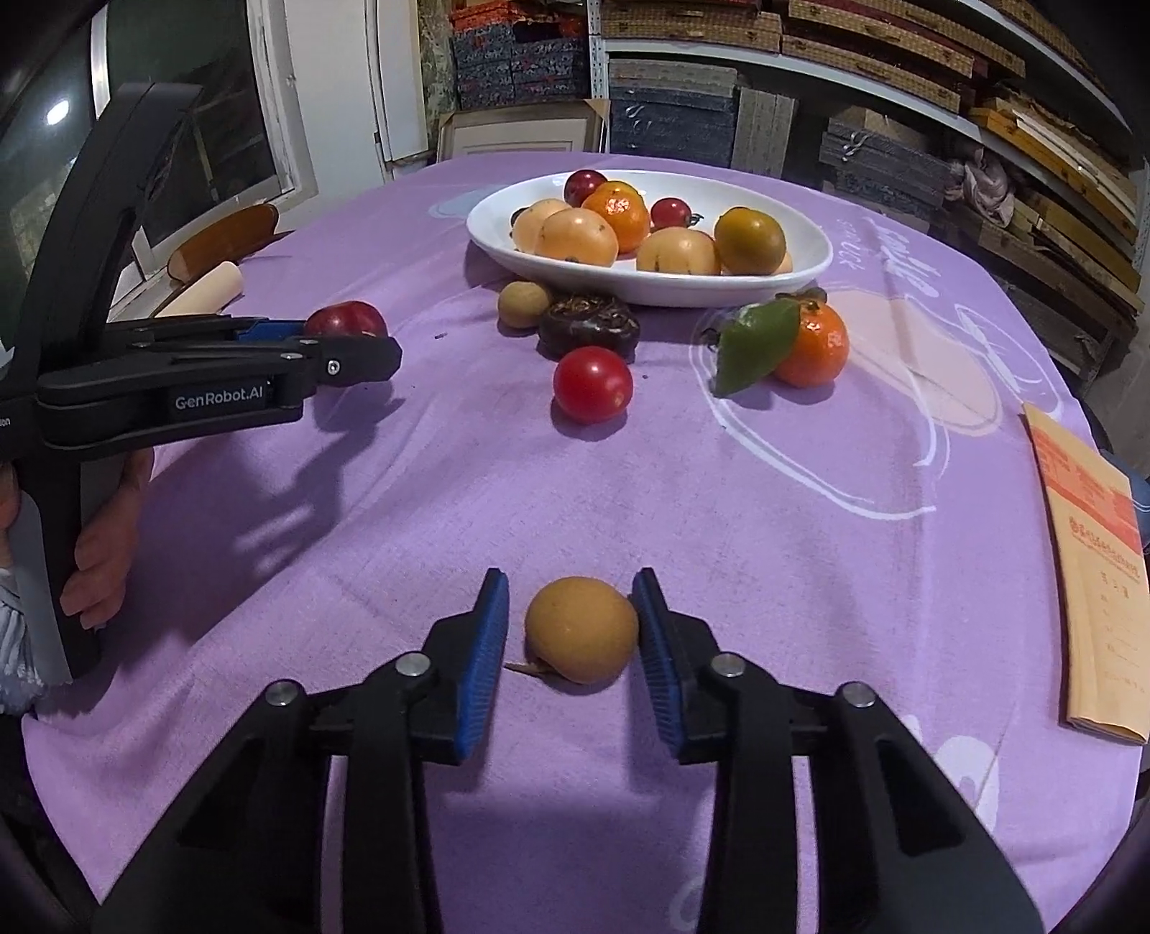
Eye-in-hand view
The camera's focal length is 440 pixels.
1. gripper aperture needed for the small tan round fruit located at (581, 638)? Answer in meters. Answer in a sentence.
The small tan round fruit located at (581, 638) is approximately 0.03 m in width.
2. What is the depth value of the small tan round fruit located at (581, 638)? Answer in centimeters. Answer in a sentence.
Looking through the camera, the small tan round fruit located at (581, 638) is about 10 cm away.
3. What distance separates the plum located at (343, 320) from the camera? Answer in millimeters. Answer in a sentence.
The plum located at (343, 320) is at a depth of 158 mm.
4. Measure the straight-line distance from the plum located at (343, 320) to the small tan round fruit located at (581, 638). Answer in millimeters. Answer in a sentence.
distance from the plum located at (343, 320) to the small tan round fruit located at (581, 638) is roughly 151 mm
